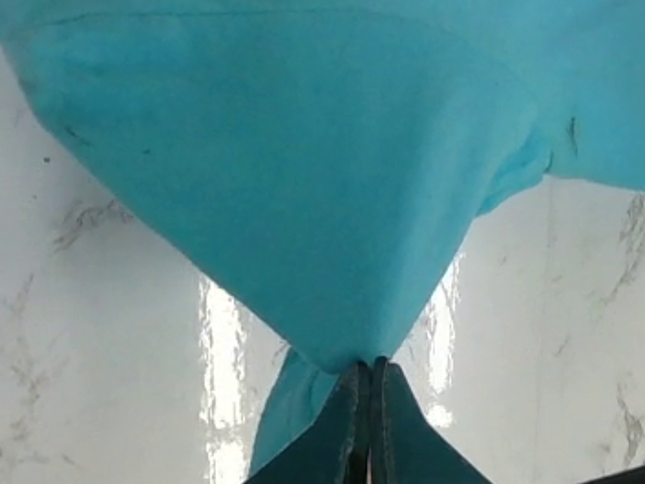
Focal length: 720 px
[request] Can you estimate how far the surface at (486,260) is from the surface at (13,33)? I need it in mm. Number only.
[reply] 206
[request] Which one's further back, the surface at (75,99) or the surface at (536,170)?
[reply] surface at (536,170)
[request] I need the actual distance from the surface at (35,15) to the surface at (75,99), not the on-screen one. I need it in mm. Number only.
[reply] 27
